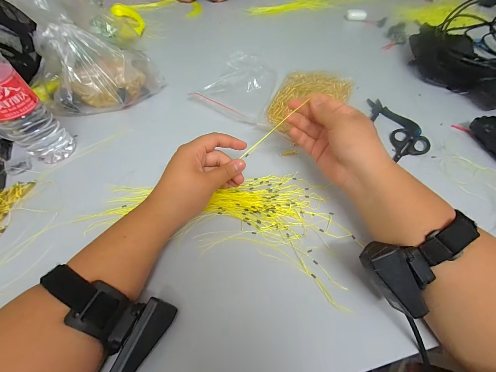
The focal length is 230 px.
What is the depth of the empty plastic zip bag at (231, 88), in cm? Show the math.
Endpoints: (198, 90), (268, 125)
True span ≈ 16.1 cm
Apparent span = √((268 - 198)² + (125 - 90)²) = 78 px
Depth = focal length · true span / apparent span = 230 · 16.1 / 78 = 47.5 cm
